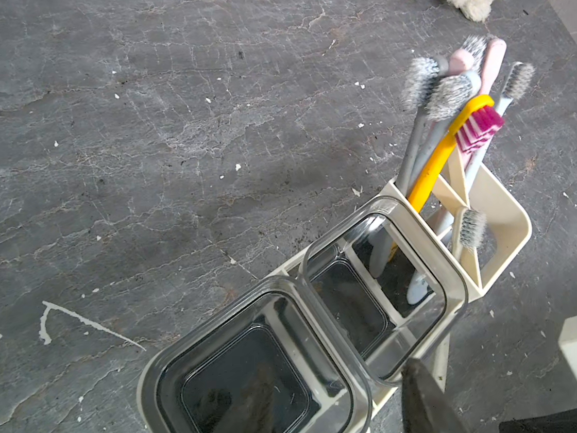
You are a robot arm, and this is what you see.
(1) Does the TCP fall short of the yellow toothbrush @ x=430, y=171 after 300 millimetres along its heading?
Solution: No
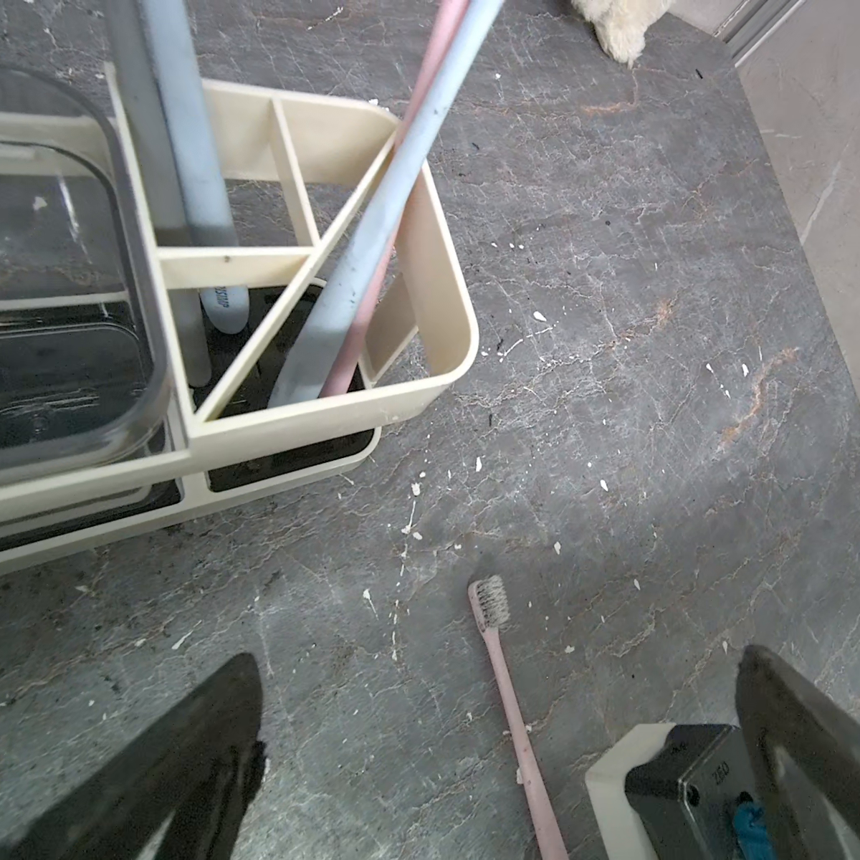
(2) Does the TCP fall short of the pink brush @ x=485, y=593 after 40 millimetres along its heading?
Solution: Yes
